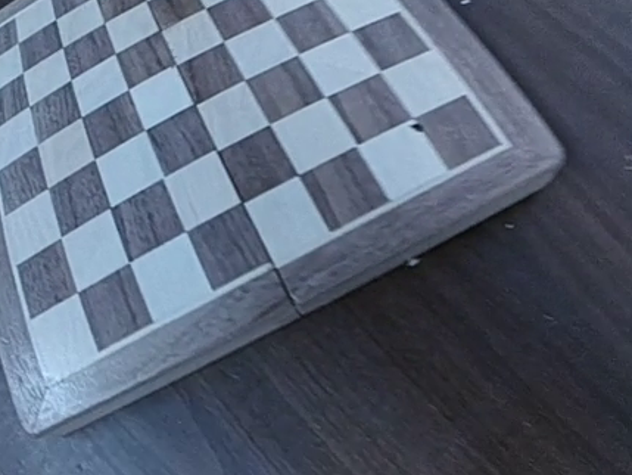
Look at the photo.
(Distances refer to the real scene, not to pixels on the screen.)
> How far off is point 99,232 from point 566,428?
About 23.8cm, straight-line.
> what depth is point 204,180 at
I'd say 22.3cm.
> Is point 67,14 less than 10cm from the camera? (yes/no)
No
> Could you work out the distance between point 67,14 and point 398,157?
Looks like 23.0cm.
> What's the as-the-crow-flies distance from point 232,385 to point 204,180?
Roughly 9.4cm in a straight line.
